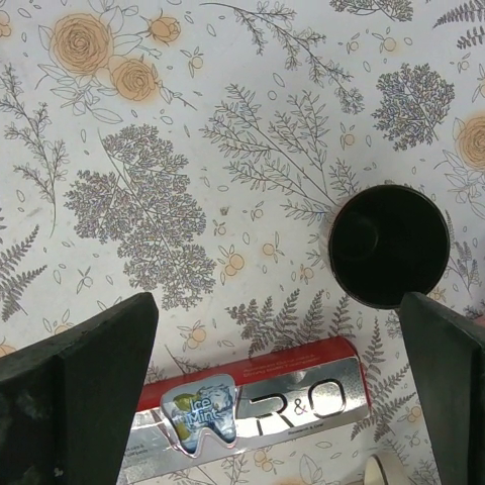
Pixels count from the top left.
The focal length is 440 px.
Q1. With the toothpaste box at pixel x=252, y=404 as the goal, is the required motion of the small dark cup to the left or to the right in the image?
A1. Left

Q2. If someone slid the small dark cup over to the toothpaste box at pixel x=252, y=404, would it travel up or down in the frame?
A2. Down

